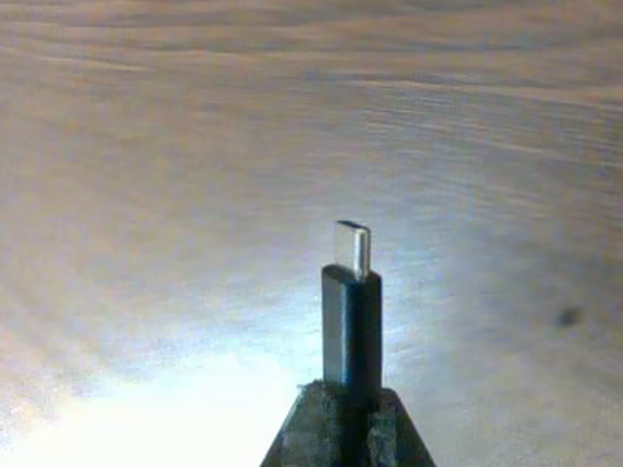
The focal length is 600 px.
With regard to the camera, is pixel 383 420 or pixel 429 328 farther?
pixel 429 328

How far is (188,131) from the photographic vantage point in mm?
189

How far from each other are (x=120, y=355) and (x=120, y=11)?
0.480 ft

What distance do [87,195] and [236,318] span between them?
107mm

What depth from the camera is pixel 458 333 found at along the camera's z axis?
12.8cm

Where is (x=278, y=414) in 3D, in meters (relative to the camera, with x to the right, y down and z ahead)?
(-0.010, 0.055, 0.188)

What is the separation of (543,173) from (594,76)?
0.019 m

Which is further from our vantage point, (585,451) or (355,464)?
(585,451)

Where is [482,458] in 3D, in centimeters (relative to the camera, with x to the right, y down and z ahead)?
(3.8, 4.9, 13.1)

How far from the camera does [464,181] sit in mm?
117

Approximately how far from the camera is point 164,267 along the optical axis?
222 mm

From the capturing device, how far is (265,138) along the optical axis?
162mm

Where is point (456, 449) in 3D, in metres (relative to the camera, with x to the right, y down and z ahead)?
(0.033, 0.049, 0.136)

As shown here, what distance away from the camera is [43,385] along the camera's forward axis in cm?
37.3

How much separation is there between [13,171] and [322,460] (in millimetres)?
308

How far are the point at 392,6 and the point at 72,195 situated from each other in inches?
7.79

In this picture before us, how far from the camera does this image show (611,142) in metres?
0.094

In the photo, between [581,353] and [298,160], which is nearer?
[581,353]

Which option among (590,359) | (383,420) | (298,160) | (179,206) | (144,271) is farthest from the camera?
(144,271)

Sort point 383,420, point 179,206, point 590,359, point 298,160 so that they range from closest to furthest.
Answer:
point 383,420
point 590,359
point 298,160
point 179,206

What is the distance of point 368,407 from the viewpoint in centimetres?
8.9

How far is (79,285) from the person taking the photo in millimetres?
290
